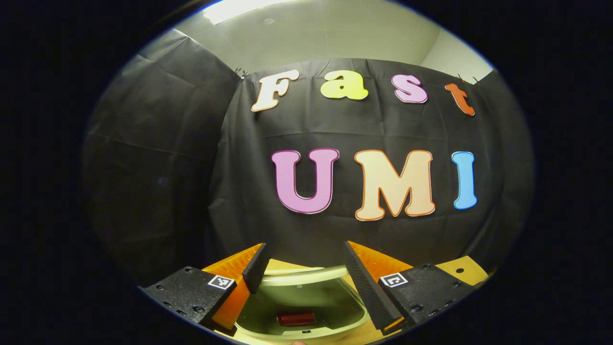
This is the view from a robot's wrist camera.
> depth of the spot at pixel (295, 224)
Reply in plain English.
Depth: 25.9 inches.
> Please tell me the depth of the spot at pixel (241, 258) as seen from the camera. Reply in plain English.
Close to 4.2 inches.
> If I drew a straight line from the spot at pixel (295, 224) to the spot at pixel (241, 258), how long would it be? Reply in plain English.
Approximately 22.7 inches.
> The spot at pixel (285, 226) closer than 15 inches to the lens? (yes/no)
no
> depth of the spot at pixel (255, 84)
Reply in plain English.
About 30.3 inches from the camera.
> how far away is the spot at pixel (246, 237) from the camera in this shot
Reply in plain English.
I'd estimate 29.2 inches.
